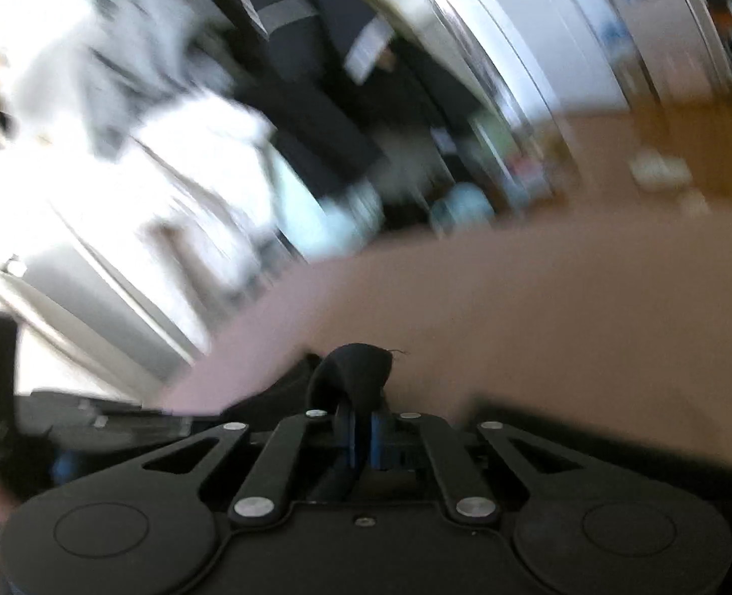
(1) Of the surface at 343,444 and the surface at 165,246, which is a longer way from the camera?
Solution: The surface at 165,246.
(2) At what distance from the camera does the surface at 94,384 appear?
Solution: 656 mm.
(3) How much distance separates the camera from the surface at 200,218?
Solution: 821 mm.
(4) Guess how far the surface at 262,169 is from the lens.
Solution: 835 mm.
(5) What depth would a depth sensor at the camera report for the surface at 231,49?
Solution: 802 mm.
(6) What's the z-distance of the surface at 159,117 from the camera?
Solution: 718 mm.
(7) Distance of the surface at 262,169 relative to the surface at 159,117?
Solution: 295 mm.
